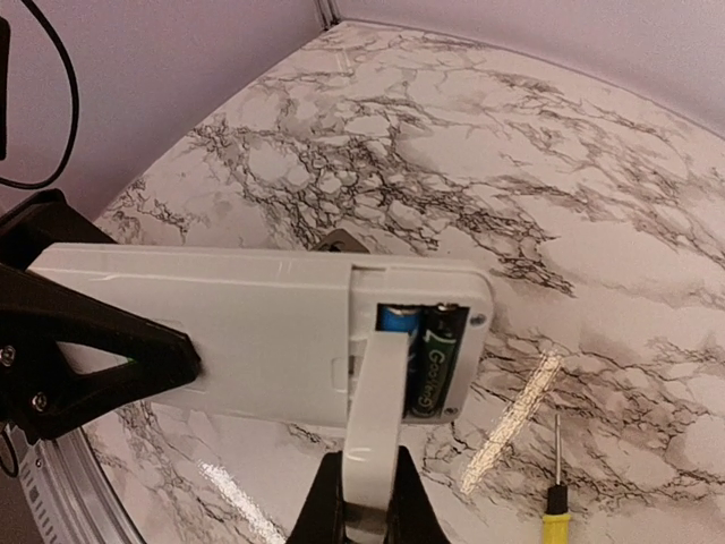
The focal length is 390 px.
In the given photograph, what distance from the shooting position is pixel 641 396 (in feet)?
0.72

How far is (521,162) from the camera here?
0.36m

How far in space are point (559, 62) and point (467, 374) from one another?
0.55m

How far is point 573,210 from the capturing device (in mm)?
315

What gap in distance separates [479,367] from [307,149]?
12.11 inches

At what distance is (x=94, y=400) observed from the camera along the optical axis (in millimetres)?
100

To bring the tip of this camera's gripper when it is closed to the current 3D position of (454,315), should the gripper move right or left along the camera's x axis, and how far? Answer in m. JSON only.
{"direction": "right", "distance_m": 0.021}

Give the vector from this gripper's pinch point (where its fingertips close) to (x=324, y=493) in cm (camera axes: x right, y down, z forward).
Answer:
(-0.8, -0.5, -2.3)

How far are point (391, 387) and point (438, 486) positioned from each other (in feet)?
0.66

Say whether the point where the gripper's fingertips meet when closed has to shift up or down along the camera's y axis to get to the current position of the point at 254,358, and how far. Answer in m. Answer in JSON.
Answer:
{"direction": "up", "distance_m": 0.028}

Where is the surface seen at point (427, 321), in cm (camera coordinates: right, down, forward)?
(1.7, 1.2, 8.9)

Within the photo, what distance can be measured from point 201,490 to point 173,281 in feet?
0.84

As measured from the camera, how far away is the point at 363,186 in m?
0.39

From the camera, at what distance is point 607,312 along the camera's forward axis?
26.0cm

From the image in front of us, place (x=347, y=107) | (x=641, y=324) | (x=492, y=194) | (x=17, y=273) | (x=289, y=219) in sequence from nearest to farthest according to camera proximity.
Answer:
(x=17, y=273) → (x=641, y=324) → (x=492, y=194) → (x=289, y=219) → (x=347, y=107)

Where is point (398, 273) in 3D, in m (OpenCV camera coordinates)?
(0.010, 0.001, 0.089)

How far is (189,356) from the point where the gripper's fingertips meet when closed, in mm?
53

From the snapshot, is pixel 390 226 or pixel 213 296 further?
pixel 390 226

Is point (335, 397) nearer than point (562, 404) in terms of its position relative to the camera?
Yes

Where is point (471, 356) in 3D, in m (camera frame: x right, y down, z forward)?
(0.030, 0.022, 0.095)

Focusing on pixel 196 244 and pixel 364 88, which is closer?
pixel 196 244

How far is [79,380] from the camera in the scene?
105 millimetres

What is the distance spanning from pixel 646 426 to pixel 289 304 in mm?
274

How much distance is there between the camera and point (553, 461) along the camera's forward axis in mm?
218

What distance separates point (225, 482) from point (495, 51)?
0.60 meters

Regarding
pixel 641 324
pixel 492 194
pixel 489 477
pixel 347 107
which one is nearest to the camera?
pixel 489 477

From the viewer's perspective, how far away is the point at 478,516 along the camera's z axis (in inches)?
8.34
